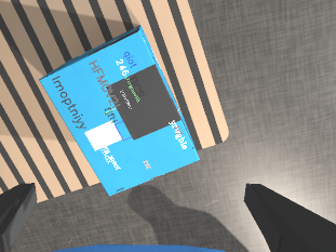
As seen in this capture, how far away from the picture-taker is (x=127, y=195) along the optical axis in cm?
31.7

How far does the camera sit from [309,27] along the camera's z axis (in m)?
0.258

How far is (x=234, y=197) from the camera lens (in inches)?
13.01

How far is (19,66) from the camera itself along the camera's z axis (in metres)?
0.243

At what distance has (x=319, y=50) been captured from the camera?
0.878ft

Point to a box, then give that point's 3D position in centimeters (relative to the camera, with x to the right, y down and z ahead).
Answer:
(121, 112), at (-3.5, -1.1, 18.4)

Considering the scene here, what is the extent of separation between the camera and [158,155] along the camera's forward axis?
7.91 inches
